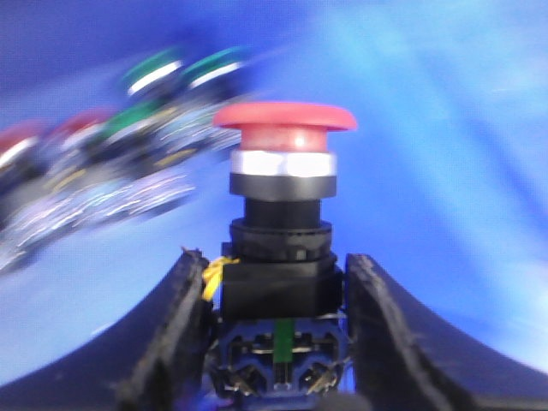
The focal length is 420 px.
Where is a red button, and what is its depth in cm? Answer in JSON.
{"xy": [284, 120], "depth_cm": 10.1}
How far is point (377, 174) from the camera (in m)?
0.249
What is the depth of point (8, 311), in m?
0.295
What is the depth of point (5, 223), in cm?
28.7
